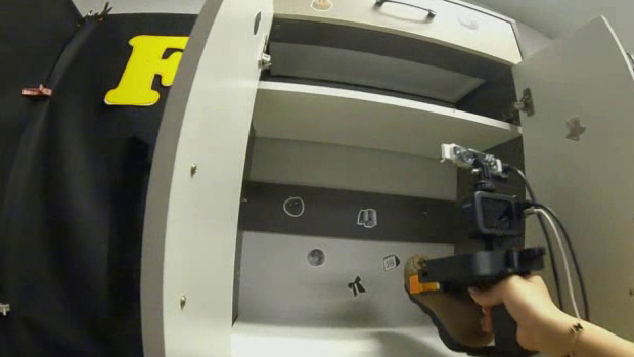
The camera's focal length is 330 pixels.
- If you measured straight from the spot at (x=395, y=314) to the spot at (x=275, y=72) with a ruler, what would you get?
- 70.0 centimeters
- If you measured straight from the spot at (x=351, y=177) to the spot at (x=409, y=112) with a ruler, what would you get?
- 24.9 centimeters
- If you measured straight from the spot at (x=104, y=132) to the spot at (x=86, y=120) with a ruler, what would you get?
- 9.1 centimeters
- What is the depth value of the spot at (x=149, y=326)?
- 15.1 centimeters
- Depth of the spot at (x=351, y=177) from the viewer?
- 73.1 centimeters
- Say the depth of the spot at (x=86, y=120).
- 82.4 centimeters
- Tell me the distance from the viewpoint to the spot at (x=395, y=314).
- 66.8 centimeters
- distance camera the spot at (x=409, y=112)
- 53.2 centimeters
